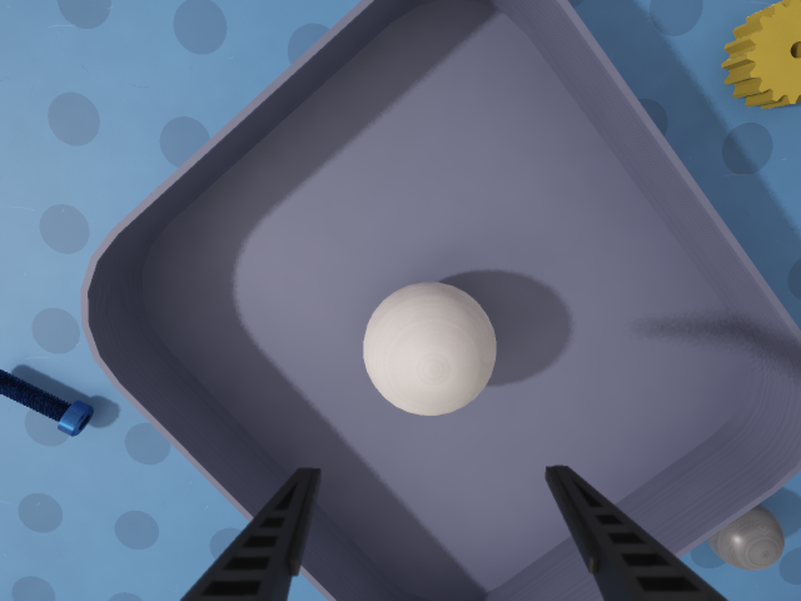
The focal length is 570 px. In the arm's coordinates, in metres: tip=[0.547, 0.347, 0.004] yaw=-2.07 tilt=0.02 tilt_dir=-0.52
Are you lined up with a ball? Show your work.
Ball: pixel (429, 348)
Going straight down, the gripper lands at: (420, 371)
Error right in the image ≈ 0.005 m
Error up in the image ≈ 0.010 m
Image right, in the arm's axes = (cos(yaw), sin(yaw)) = (cos(-2.07), sin(-2.07)) = (-0.479, -0.878)
Image up, in the arm's axes = (-sin(yaw), cos(yaw)) = (0.878, -0.479)
Move = error right · image right + error up · image up = 0.005 · (-0.479, -0.878) + 0.010 · (0.878, -0.479) = (0.006, -0.009) m
Goal = tip + move = (0.547, 0.347) + (0.006, -0.009) = (0.553, 0.338) m
Length of the move = √(0.006² + (-0.009)²) = 0.011 m
Lined up (within 0.02 m)? 0.011 < 0.02, so yes
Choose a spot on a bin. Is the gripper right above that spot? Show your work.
Bin: pixel (494, 212)
Going straight down, the gripper lands at: (420, 371)
Error right in the image ≈ 0.043 m
Error up in the image ≈ 0.067 m
Image right, in the arm's axes = (cos(yaw), sin(yaw)) = (cos(-2.07), sin(-2.07)) = (-0.479, -0.878)
Image up, in the arm's axes = (-sin(yaw), cos(yaw)) = (0.878, -0.479)
Move = error right · image right + error up · image up = 0.043 · (-0.479, -0.878) + 0.067 · (0.878, -0.479) = (0.038, -0.070) m
Goal = tip + move = (0.547, 0.347) + (0.038, -0.070) = (0.585, 0.277) m
Length of the move = √(0.038² + (-0.070)²) = 0.080 m
Lined up (within 0.02 m)? 0.080 ≥ 0.02, so no
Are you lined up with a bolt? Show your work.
Bolt: pixel (46, 403)
Going straight down, the gripper lands at: (420, 371)
Error right in the image ≈ -0.206 m
Error up in the image ≈ -0.036 m
Image right, in the arm's axes = (cos(yaw), sin(yaw)) = (cos(-2.07), sin(-2.07)) = (-0.479, -0.878)
Image up, in the arm's axes = (-sin(yaw), cos(yaw)) = (0.878, -0.479)
Move = error right · image right + error up · image up = -0.206 · (-0.479, -0.878) + (-0.036) · (0.878, -0.479) = (0.067, 0.198) m
Goal = tip + move = (0.547, 0.347) + (0.067, 0.198) = (0.614, 0.545) m
Length of the move = √(0.067² + 0.198²) = 0.209 m
Lined up (within 0.02 m)? 0.209 ≥ 0.02, so no
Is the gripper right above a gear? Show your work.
Gear: pixel (767, 56)
Going straight down, the gripper lands at: (420, 371)
Error right in the image ≈ 0.169 m
Error up in the image ≈ 0.140 m
Image right, in the arm's axes = (cos(yaw), sin(yaw)) = (cos(-2.07), sin(-2.07)) = (-0.479, -0.878)
Image up, in the arm's axes = (-sin(yaw), cos(yaw)) = (0.878, -0.479)
Move = error right · image right + error up · image up = 0.169 · (-0.479, -0.878) + 0.140 · (0.878, -0.479) = (0.042, -0.215) m
Goal = tip + move = (0.547, 0.347) + (0.042, -0.215) = (0.589, 0.132) m
Length of the move = √(0.042² + (-0.215)²) = 0.219 m
Lined up (within 0.02 m)? 0.219 ≥ 0.02, so no
